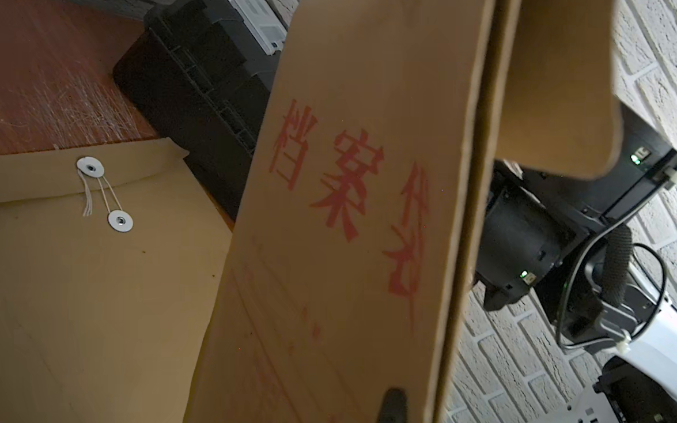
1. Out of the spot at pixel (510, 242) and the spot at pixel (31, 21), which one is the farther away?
spot at pixel (31, 21)
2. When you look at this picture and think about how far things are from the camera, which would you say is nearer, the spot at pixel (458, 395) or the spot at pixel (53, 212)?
spot at pixel (53, 212)
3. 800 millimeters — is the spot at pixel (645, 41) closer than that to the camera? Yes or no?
Yes
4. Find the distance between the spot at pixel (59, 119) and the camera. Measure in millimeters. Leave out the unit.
471
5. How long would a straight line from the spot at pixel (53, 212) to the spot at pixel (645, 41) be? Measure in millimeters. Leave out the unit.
802
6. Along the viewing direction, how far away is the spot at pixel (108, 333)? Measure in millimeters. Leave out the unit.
399
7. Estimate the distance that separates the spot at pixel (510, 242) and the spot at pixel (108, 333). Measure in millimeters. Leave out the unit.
358
